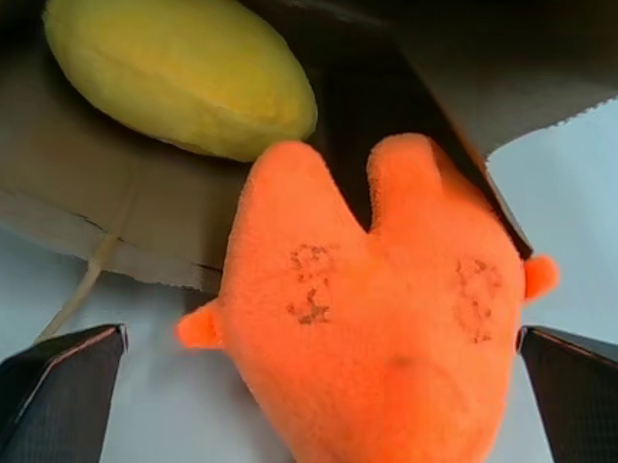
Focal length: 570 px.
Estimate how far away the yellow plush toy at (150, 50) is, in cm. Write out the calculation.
True span ≈ 9.6 cm
Opposite edges: (45, 10), (316, 114)
Span in pixels = √((316 − 45)² + (114 − 10)²) = 290 px
Distance from the camera = focal length × true span ÷ span in pixels = 570 × 9.6 ÷ 290 = 18.9 cm
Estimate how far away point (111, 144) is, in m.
0.19
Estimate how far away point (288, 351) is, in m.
0.14
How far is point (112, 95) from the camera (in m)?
0.18
